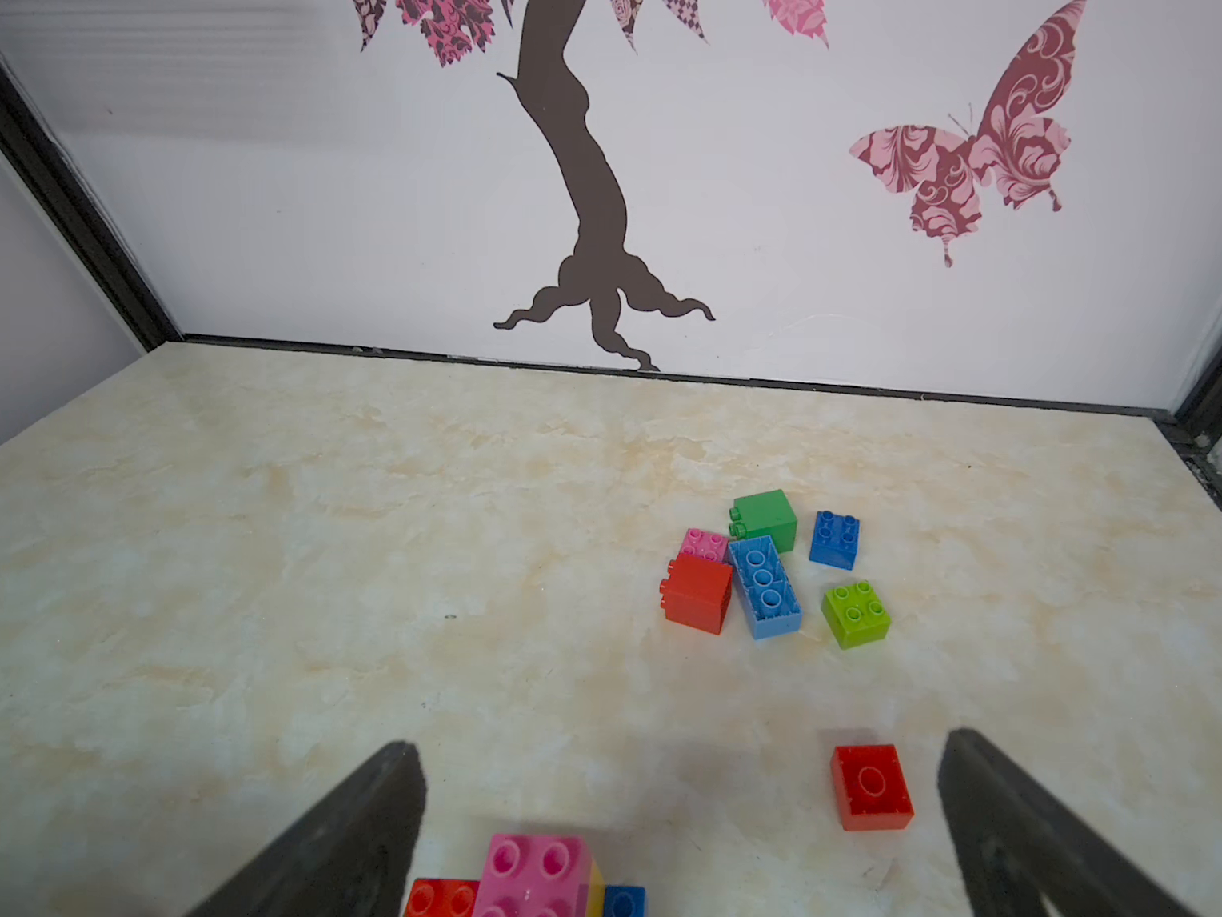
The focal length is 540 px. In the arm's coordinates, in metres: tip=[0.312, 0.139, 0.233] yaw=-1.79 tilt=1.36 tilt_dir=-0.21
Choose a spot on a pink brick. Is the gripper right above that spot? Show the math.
Pink brick: at (709, 545)
Where the gripper would land: below the picture
Gap right in the picture ≈ 0.009 m
Gap up in the picture ≈ 0.230 m
Picture right, in the arm's axes = (cos(yaw), sin(yaw)) = (cos(-1.79), sin(-1.79)) = (-0.217, -0.976)
Picture up, in the arm's axes = (-sin(yaw), cos(yaw)) = (0.976, -0.217)
Move = gap right × picture right + gap up × picture up = 0.009 × (-0.217, -0.976) + 0.230 × (0.976, -0.217) = (0.223, -0.059) m
New position = tip + move = (0.312, 0.139) + (0.223, -0.059) = (0.535, 0.080) m
Length of the move = √(0.223² + (-0.059)²) = 0.231 m
Lined up (within 0.02 m)? 0.231 ≥ 0.02, so no
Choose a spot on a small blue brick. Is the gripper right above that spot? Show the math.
Small blue brick: at (837, 531)
Where the gripper would land: below the picture
Gap right in the picture ≈ 0.105 m
Gap up in the picture ≈ 0.242 m
Picture right, in the arm's axes = (cos(yaw), sin(yaw)) = (cos(-1.79), sin(-1.79)) = (-0.217, -0.976)
Picture up, in the arm's axes = (-sin(yaw), cos(yaw)) = (0.976, -0.217)
Move = gap right × picture right + gap up × picture up = 0.105 × (-0.217, -0.976) + 0.242 × (0.976, -0.217) = (0.213, -0.155) m
New position = tip + move = (0.312, 0.139) + (0.213, -0.155) = (0.525, -0.016) m
Length of the move = √(0.213² + (-0.155)²) = 0.263 m
Lined up (within 0.02 m)? 0.263 ≥ 0.02, so no
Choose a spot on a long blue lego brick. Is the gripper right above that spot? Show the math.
Long blue lego brick: at (773, 611)
Where the gripper would land: below the picture
Gap right in the picture ≈ 0.049 m
Gap up in the picture ≈ 0.179 m
Picture right, in the arm's axes = (cos(yaw), sin(yaw)) = (cos(-1.79), sin(-1.79)) = (-0.217, -0.976)
Picture up, in the arm's axes = (-sin(yaw), cos(yaw)) = (0.976, -0.217)
Move = gap right × picture right + gap up × picture up = 0.049 × (-0.217, -0.976) + 0.179 × (0.976, -0.217) = (0.164, -0.087) m
New position = tip + move = (0.312, 0.139) + (0.164, -0.087) = (0.476, 0.052) m
Length of the move = √(0.164² + (-0.087)²) = 0.186 m
Lined up (within 0.02 m)? 0.186 ≥ 0.02, so no
